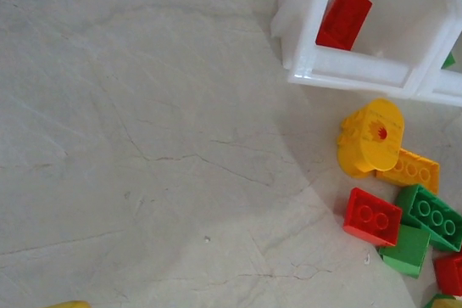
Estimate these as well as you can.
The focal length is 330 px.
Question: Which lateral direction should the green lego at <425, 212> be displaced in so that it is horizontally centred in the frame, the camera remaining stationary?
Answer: left

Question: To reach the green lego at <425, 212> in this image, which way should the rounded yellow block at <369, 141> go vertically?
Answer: down

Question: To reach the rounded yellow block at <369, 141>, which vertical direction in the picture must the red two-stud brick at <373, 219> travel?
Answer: up

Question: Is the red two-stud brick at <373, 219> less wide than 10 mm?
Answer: no

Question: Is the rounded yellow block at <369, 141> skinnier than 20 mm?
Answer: no

